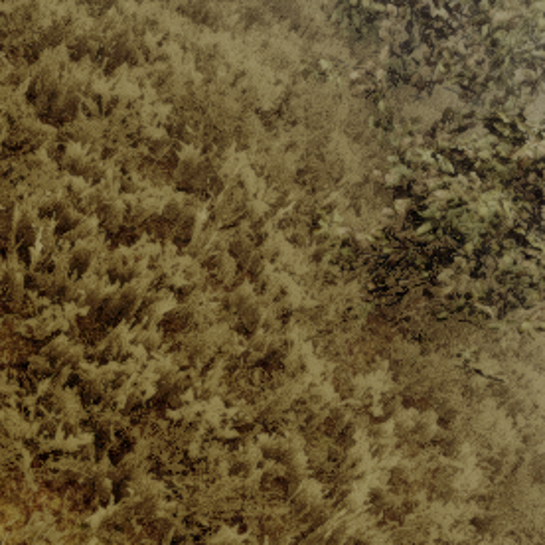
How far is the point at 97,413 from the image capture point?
139 inches

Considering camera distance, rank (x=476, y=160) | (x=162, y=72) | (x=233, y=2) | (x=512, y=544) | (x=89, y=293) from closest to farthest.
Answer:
1. (x=89, y=293)
2. (x=512, y=544)
3. (x=476, y=160)
4. (x=162, y=72)
5. (x=233, y=2)

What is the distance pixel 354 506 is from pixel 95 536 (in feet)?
5.05

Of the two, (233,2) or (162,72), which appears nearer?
(162,72)

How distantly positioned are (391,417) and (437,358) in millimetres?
611

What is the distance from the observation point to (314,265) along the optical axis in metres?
5.13

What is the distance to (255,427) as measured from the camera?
13.0ft

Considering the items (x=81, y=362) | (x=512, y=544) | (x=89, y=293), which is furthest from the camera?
(x=512, y=544)

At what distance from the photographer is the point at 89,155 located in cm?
472

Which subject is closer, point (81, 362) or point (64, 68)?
point (81, 362)

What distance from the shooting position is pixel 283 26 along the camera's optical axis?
302 inches

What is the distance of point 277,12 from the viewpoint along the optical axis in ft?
26.7

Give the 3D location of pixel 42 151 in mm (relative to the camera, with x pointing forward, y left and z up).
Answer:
(4456, 1416, 758)

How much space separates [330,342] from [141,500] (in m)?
2.31

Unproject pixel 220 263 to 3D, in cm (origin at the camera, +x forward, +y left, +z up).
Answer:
(501, 36, 5)

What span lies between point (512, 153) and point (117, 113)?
296cm

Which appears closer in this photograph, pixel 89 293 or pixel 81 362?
pixel 81 362

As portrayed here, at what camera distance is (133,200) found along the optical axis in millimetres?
4586

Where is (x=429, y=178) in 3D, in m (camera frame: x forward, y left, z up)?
(5.81, -1.49, 0.87)

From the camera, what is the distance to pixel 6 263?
13.3ft

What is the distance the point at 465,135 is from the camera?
8.84 metres

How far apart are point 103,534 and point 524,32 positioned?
568cm

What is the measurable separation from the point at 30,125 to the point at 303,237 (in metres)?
2.10
